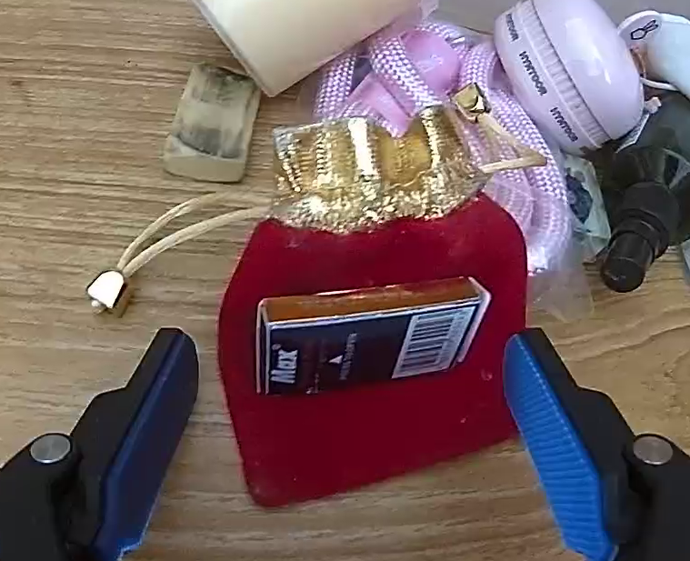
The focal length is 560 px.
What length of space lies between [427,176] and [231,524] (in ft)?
0.280

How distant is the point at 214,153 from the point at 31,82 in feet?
0.235

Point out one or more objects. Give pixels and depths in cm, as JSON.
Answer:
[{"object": "eraser", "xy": [212, 135], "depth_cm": 15.1}, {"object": "red velvet pouch", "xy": [378, 426], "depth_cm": 12.3}, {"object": "small dark box marked Max", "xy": [371, 346], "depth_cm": 11.6}]

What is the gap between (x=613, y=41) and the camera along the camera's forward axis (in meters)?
0.162

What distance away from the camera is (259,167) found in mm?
157

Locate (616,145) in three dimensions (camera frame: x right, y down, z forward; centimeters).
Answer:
(9.9, -4.6, 18.1)

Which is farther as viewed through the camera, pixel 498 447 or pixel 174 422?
pixel 498 447

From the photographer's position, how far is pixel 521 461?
0.131 meters

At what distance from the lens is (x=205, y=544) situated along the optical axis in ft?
0.347

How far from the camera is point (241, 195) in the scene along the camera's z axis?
0.151m

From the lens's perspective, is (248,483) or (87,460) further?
(248,483)

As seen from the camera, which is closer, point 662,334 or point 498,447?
point 498,447

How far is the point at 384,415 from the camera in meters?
0.124

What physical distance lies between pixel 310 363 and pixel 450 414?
3.7cm

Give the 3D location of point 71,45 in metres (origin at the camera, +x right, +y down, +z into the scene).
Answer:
(-0.096, -0.078, 0.164)

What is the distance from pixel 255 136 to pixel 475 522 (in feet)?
0.405

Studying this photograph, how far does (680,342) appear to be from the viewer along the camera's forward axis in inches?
6.38

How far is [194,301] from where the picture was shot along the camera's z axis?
0.132 meters
